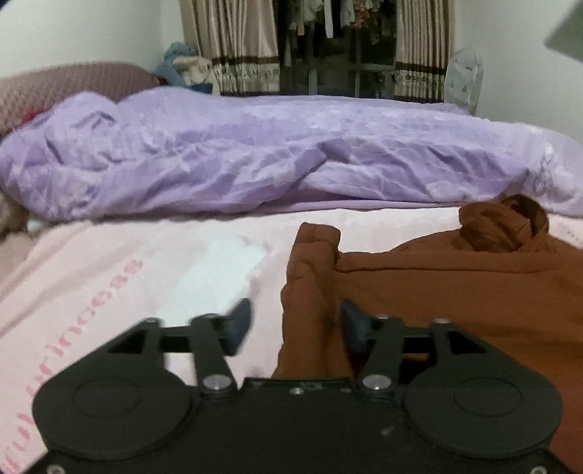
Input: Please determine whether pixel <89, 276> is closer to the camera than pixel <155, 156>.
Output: yes
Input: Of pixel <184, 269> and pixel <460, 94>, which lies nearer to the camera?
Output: pixel <184, 269>
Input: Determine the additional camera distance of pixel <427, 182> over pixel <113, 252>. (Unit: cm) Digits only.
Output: 8.3
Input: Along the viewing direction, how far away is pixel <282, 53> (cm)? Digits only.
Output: 261.7
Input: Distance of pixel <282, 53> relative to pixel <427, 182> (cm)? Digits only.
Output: 304.8
